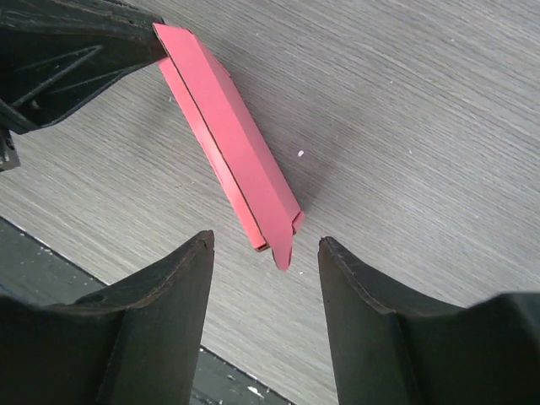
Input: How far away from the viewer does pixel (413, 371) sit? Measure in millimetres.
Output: 59 millimetres
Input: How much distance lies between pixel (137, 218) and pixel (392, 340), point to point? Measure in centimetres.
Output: 26.4 centimetres
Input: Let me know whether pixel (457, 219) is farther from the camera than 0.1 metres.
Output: Yes
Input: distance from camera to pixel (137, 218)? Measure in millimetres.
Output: 286 millimetres
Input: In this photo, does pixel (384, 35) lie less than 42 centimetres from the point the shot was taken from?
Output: Yes
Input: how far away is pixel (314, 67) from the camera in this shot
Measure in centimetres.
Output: 24.8 centimetres
